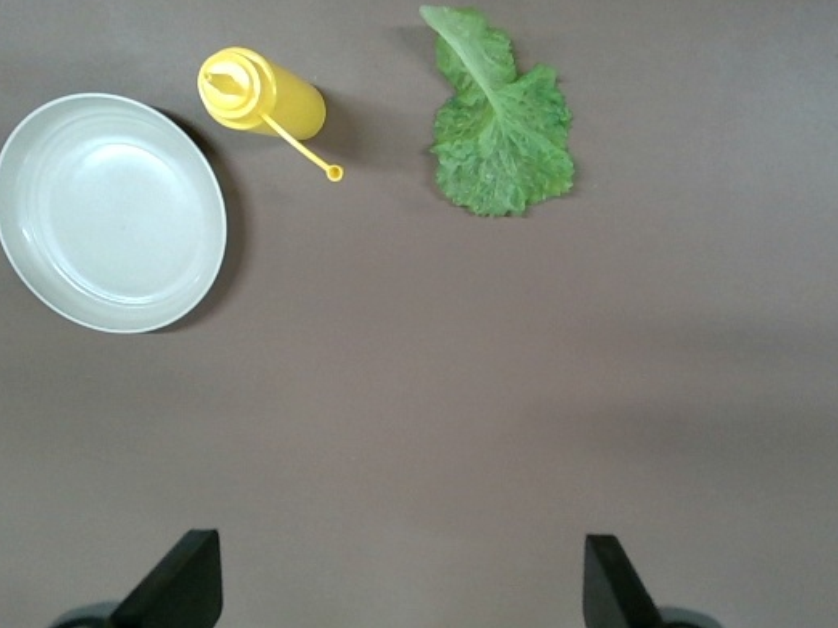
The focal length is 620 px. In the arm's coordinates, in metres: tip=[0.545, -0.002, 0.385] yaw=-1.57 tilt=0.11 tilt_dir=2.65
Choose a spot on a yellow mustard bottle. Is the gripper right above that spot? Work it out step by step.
Yellow mustard bottle: at (259, 92)
Spot straight below the gripper: (454, 297)
Offset right in the image ≈ -0.111 m
Offset up in the image ≈ 0.149 m
Image right, in the arm's axes = (cos(yaw), sin(yaw)) = (cos(-1.57), sin(-1.57)) = (0.001, -1.000)
Image up, in the arm's axes = (-sin(yaw), cos(yaw)) = (1.000, 0.001)
Move = offset right × image right + offset up × image up = -0.111 × (0.001, -1.000) + 0.149 × (1.000, 0.001) = (0.149, 0.111) m
New position = tip + move = (0.545, -0.002) + (0.149, 0.111) = (0.694, 0.109) m
Length of the move = √(0.149² + 0.111²) = 0.186 m
Lined up (within 0.02 m)? 0.186 ≥ 0.02, so no
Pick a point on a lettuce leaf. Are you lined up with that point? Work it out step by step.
Lettuce leaf: at (496, 121)
Spot straight below the gripper: (454, 297)
Offset right in the image ≈ 0.034 m
Offset up in the image ≈ 0.143 m
Image right, in the arm's axes = (cos(yaw), sin(yaw)) = (cos(-1.57), sin(-1.57)) = (0.001, -1.000)
Image up, in the arm's axes = (-sin(yaw), cos(yaw)) = (1.000, 0.001)
Move = offset right × image right + offset up × image up = 0.034 × (0.001, -1.000) + 0.143 × (1.000, 0.001) = (0.143, -0.034) m
New position = tip + move = (0.545, -0.002) + (0.143, -0.034) = (0.688, -0.036) m
Length of the move = √(0.143² + (-0.034)²) = 0.147 m
Lined up (within 0.02 m)? 0.147 ≥ 0.02, so no
